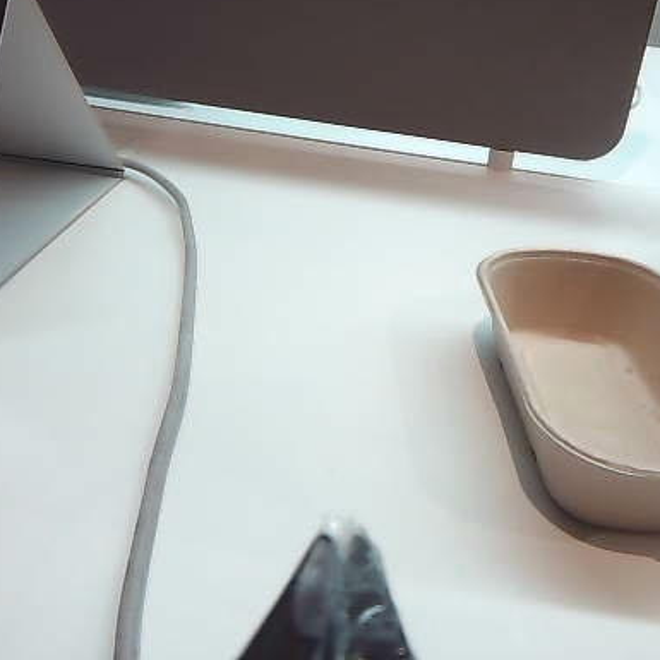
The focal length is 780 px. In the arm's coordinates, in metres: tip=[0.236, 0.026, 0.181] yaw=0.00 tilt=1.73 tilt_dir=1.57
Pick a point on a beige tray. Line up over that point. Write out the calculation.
Beige tray: at (631, 386)
Where the gripper would land: below the picture
Offset right in the picture ≈ 0.133 m
Offset up in the picture ≈ 0.286 m
Picture right, in the arm's axes = (cos(yaw), sin(yaw)) = (cos(0.00), sin(0.00)) = (1.000, 0.000)
Picture up, in the arm's axes = (-sin(yaw), cos(yaw)) = (0.000, 1.000)
Move = offset right × picture right + offset up × picture up = 0.133 × (1.000, 0.000) + 0.286 × (0.000, 1.000) = (0.133, 0.286) m
New position = tip + move = (0.236, 0.026) + (0.133, 0.286) = (0.369, 0.312) m
Length of the move = √(0.133² + 0.286²) = 0.315 m
Lined up before moving (within 0.02 m)? 0.315 ≥ 0.02, so no
